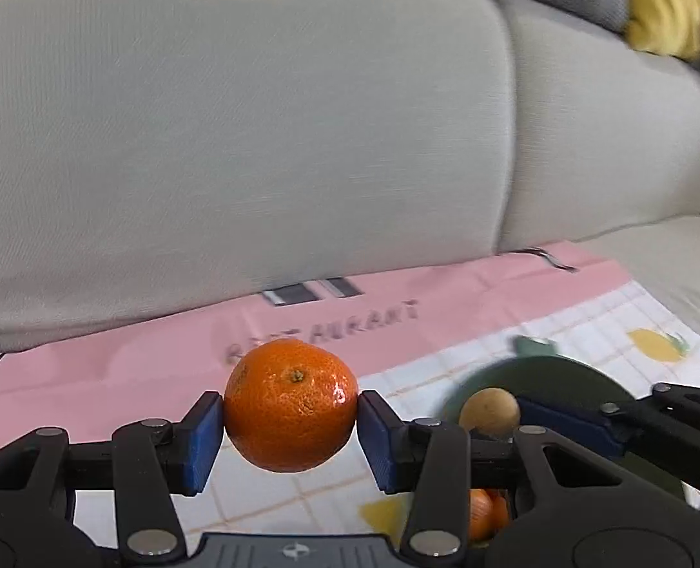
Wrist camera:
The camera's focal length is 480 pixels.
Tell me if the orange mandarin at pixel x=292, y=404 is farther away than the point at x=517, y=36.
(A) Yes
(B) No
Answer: (B)
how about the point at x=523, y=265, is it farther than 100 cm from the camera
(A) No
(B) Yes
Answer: (A)
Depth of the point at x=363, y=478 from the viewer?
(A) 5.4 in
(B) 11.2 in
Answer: (B)
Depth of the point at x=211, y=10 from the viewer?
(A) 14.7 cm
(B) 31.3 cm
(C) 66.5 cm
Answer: (B)
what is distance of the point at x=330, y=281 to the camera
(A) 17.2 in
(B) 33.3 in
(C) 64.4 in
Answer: (A)
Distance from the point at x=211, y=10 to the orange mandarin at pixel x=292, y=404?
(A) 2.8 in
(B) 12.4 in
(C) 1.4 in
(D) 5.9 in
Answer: (B)
